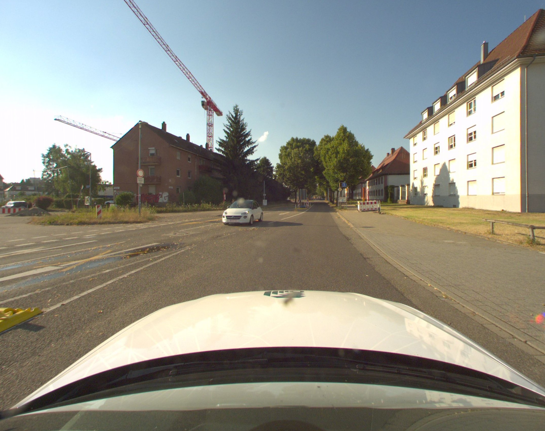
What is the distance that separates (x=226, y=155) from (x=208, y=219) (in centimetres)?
2681

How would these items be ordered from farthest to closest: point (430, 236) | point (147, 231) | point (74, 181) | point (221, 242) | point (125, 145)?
1. point (74, 181)
2. point (125, 145)
3. point (147, 231)
4. point (430, 236)
5. point (221, 242)

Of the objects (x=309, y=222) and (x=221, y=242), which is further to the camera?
(x=309, y=222)

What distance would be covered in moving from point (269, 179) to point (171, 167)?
101 feet

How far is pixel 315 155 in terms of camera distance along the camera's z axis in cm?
5941

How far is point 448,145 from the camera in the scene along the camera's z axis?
28.5 metres

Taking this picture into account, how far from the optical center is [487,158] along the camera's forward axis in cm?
2164

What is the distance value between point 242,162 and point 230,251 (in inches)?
1488

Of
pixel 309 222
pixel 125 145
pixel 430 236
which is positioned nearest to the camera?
pixel 430 236

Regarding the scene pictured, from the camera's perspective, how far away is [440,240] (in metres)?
8.76

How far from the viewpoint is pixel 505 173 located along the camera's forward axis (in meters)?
19.6

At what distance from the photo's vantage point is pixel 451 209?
2380 cm

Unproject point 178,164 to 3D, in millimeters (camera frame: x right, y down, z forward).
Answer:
(-14798, -8013, 39118)

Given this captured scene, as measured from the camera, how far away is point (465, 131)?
2491 centimetres

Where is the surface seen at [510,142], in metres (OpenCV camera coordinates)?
(19.15, -5.78, 18.86)

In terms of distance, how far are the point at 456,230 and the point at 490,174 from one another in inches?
638

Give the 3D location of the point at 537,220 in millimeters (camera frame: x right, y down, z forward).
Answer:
(14938, 283, 13460)

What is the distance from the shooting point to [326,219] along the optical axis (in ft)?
64.1

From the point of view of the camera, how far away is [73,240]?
10.0 m

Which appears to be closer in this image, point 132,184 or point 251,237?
point 251,237

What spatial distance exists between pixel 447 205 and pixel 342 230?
970 inches

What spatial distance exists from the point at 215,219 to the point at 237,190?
24.6m

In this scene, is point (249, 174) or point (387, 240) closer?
point (387, 240)
